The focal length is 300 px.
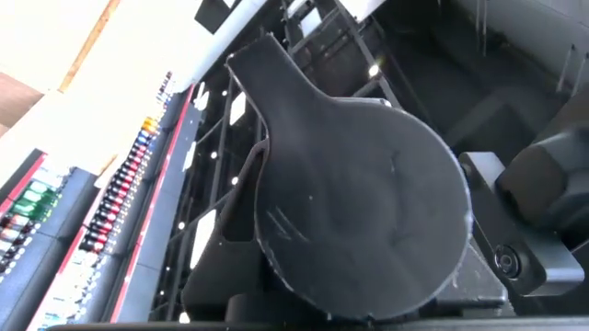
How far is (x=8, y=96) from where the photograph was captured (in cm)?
61.0
